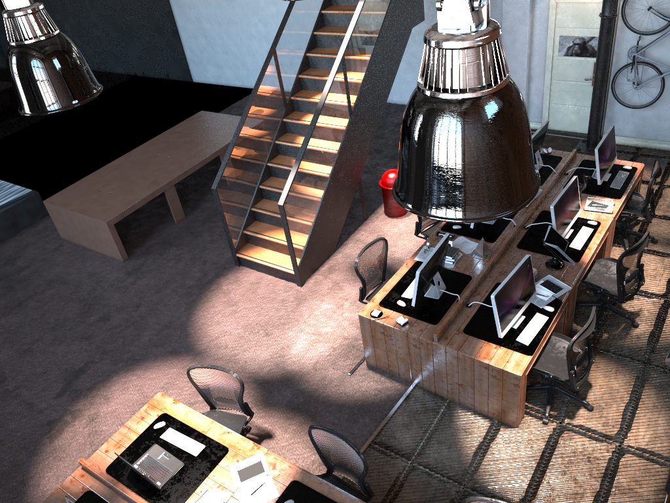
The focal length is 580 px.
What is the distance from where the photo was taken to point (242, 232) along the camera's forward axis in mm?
8212

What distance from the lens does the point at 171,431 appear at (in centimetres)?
511

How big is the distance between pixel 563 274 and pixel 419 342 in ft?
5.66

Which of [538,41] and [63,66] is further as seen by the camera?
[538,41]

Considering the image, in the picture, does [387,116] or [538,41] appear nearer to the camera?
[538,41]

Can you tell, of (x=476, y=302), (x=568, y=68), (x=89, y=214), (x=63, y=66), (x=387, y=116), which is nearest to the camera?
(x=63, y=66)

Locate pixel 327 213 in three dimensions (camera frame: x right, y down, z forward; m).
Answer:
(-0.10, -0.51, 7.84)

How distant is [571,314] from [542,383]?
0.91 metres

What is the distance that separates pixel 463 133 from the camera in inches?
60.6

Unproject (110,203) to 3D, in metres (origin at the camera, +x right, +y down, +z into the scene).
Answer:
(-3.43, -0.73, 8.85)

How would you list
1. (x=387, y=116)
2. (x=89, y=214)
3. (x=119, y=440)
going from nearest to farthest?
(x=119, y=440)
(x=89, y=214)
(x=387, y=116)

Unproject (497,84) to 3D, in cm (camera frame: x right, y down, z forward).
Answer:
(43, -44, 153)

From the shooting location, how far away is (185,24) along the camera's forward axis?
47.5 ft

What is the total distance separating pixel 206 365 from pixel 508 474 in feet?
9.39

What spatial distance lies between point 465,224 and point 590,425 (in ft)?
8.70

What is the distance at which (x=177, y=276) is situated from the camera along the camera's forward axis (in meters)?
8.32

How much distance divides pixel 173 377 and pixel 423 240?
149 inches

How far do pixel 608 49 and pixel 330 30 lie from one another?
411 cm

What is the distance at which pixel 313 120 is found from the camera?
23.4ft

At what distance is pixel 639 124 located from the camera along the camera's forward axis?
30.3ft

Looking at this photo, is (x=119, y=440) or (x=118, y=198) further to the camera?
(x=118, y=198)

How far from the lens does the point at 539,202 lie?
23.3 feet

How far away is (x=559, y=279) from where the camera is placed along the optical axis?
599cm
